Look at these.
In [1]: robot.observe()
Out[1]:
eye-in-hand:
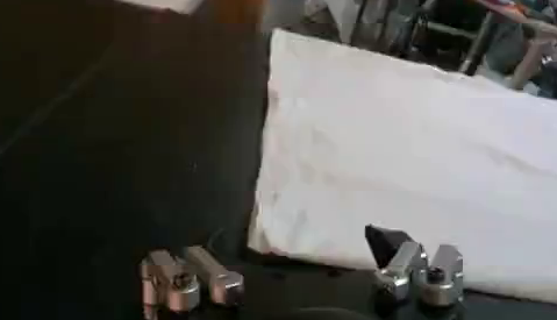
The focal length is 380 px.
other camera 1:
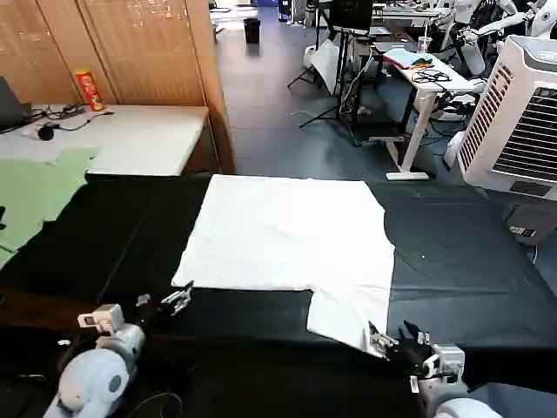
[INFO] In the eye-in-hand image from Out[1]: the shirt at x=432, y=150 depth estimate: 420 mm
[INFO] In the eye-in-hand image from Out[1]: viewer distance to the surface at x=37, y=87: 355 mm
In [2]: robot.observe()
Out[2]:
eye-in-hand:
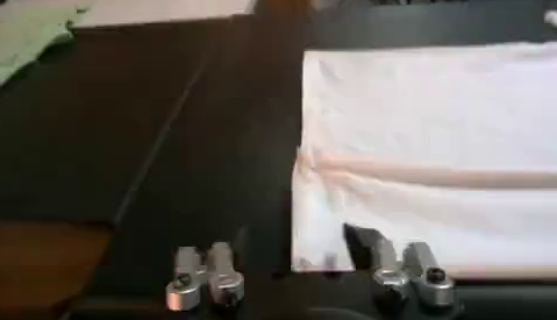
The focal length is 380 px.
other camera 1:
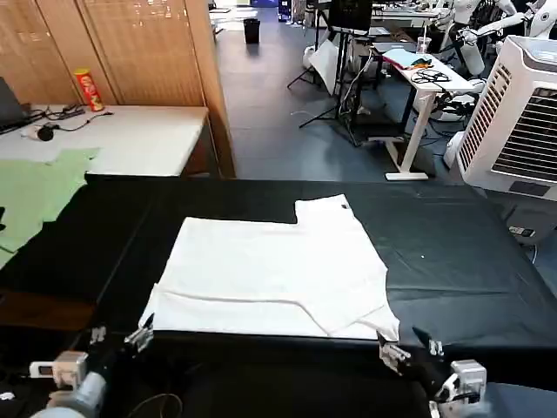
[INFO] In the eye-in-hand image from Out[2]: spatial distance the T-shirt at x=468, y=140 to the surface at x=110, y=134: 369 mm
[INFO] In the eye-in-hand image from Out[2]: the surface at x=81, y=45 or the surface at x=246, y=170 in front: The surface at x=246, y=170
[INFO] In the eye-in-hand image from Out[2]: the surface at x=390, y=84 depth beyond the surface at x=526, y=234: 193 mm
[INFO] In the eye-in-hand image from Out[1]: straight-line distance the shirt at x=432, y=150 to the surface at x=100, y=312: 353 mm
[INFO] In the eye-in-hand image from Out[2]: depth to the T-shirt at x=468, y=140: 351 mm
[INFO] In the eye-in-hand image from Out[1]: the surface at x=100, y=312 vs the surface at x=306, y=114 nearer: The surface at x=100, y=312
